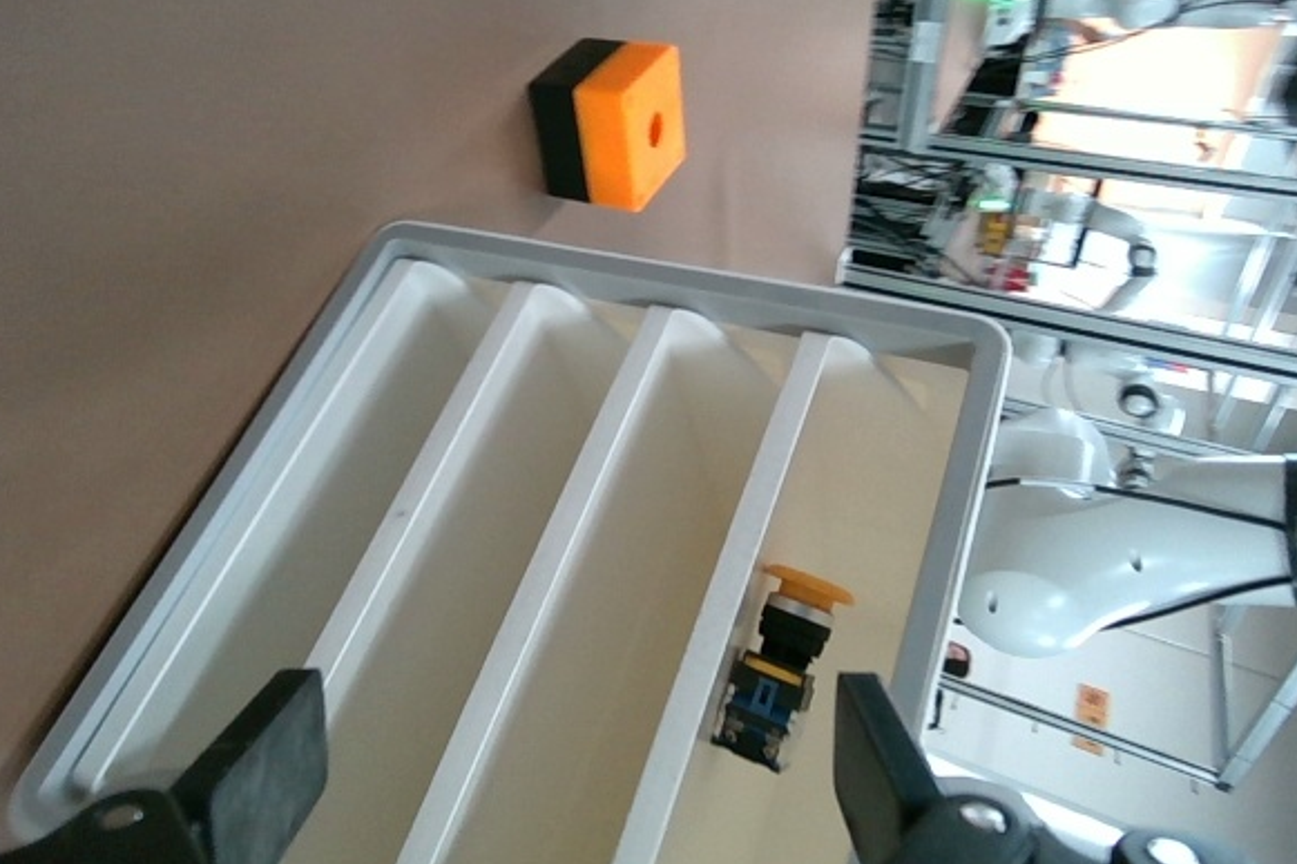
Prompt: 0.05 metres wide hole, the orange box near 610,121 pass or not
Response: no

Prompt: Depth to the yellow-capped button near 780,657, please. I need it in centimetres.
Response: 34.9 centimetres

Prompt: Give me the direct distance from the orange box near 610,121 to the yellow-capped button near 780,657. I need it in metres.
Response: 0.307 metres

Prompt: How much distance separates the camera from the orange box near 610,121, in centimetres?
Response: 49.3 centimetres

